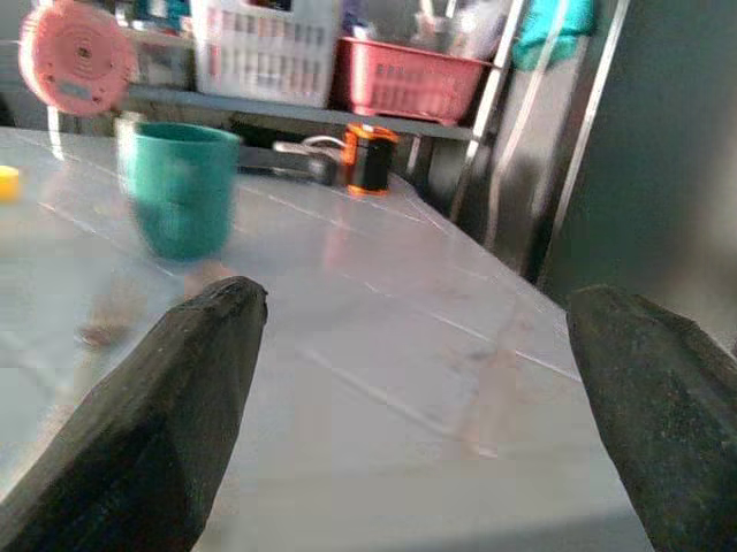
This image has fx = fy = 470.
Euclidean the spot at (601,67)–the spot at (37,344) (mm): 822
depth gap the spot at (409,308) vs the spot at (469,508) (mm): 166
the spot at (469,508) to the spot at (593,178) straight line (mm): 722
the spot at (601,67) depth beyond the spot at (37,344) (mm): 492
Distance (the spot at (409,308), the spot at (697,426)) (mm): 310
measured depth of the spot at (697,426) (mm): 62
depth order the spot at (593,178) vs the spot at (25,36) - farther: spot at (593,178)
